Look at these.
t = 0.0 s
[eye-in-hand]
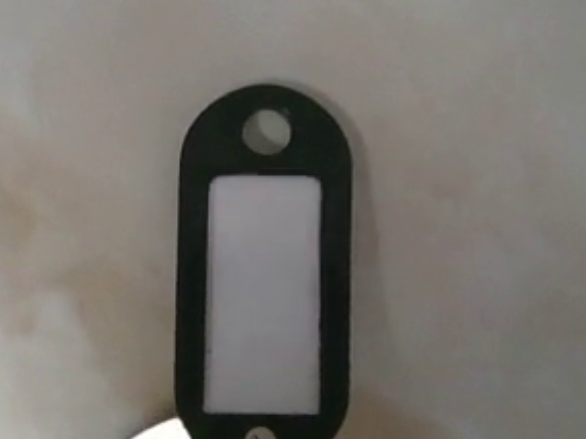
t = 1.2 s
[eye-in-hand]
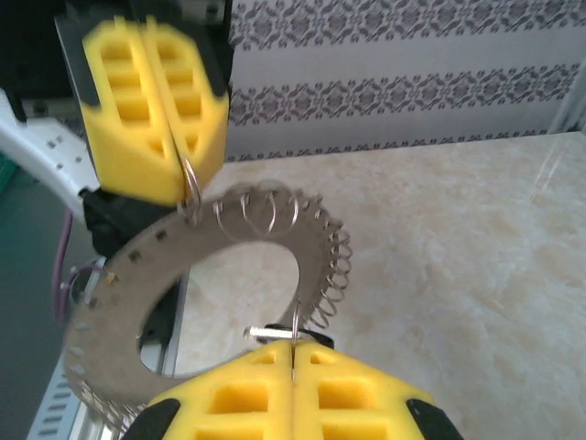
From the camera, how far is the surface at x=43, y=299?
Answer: 44.5 centimeters
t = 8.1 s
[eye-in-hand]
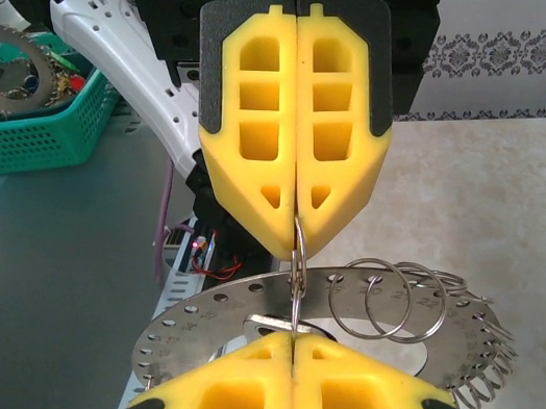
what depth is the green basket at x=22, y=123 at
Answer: 58.3 centimeters
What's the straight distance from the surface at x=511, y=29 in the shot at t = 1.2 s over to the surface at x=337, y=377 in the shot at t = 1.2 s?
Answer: 74.1 centimeters
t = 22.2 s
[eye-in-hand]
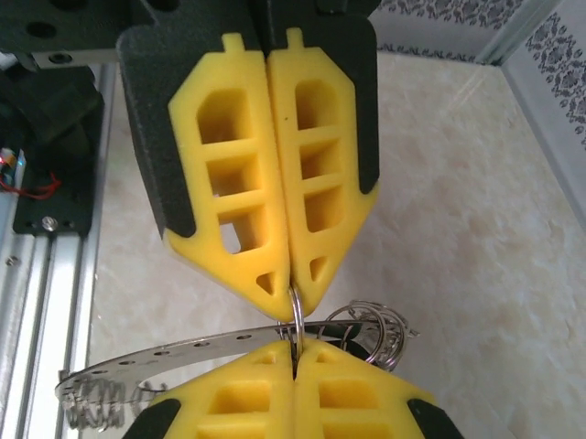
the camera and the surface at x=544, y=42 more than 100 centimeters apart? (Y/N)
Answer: N
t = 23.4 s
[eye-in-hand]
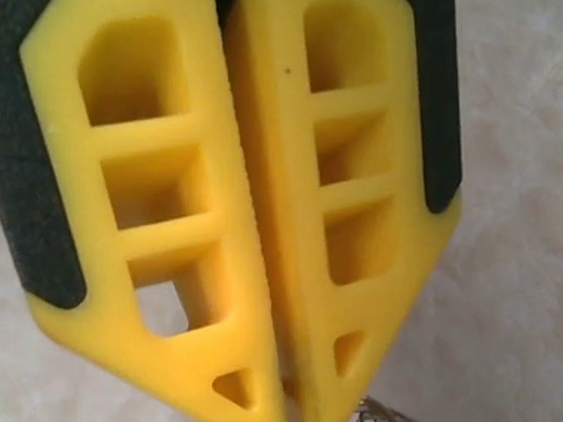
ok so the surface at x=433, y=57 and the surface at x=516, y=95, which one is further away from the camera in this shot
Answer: the surface at x=516, y=95
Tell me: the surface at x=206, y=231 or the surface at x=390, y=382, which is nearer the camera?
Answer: the surface at x=206, y=231
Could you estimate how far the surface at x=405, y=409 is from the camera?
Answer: 40.7 centimeters
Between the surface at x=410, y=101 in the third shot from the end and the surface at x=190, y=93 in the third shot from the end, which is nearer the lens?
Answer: the surface at x=410, y=101 in the third shot from the end
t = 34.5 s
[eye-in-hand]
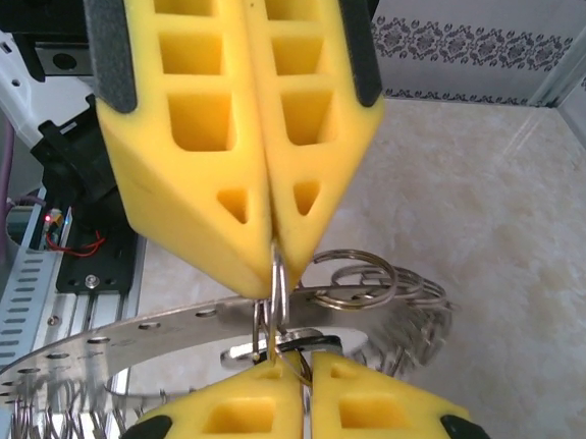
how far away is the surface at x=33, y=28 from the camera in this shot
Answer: 10.2 centimeters
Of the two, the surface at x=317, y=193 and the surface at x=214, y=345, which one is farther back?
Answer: the surface at x=214, y=345
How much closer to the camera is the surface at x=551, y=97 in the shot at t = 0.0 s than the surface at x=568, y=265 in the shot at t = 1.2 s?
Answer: 33.9 centimeters
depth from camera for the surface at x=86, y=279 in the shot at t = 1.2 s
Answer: 47.0 centimeters
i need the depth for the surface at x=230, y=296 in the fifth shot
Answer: 6.7 centimeters
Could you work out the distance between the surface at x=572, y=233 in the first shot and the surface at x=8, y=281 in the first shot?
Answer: 7.6 centimeters
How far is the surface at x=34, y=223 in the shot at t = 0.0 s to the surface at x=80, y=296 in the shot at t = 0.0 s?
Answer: 1.2 centimeters
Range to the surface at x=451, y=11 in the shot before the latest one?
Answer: 7.5 centimeters
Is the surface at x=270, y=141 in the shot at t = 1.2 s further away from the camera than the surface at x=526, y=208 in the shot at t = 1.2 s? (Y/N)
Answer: Y
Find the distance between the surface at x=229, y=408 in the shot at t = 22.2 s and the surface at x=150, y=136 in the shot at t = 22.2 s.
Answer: 5.5 centimeters
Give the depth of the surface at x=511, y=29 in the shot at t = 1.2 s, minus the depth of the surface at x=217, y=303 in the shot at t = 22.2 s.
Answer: 21.7 centimeters
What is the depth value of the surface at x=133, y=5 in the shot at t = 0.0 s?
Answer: 10.4 centimeters
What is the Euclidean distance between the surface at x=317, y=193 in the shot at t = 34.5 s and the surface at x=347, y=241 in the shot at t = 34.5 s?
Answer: 43.1 centimeters
